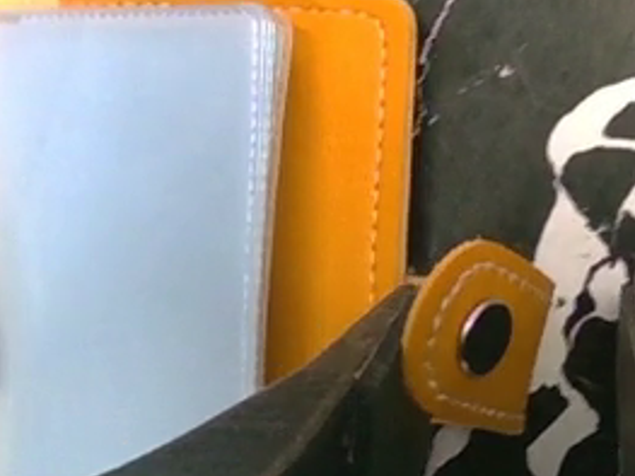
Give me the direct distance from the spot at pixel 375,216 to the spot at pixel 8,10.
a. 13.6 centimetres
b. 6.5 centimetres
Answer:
b. 6.5 centimetres
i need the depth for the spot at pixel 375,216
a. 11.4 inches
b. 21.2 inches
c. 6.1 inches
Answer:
c. 6.1 inches
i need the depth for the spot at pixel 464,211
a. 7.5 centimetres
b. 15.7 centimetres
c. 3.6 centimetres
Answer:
b. 15.7 centimetres
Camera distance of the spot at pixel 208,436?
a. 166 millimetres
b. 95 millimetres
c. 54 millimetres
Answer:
b. 95 millimetres
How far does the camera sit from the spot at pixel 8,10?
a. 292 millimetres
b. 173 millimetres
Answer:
b. 173 millimetres
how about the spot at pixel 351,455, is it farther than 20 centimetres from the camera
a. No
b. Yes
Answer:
a. No
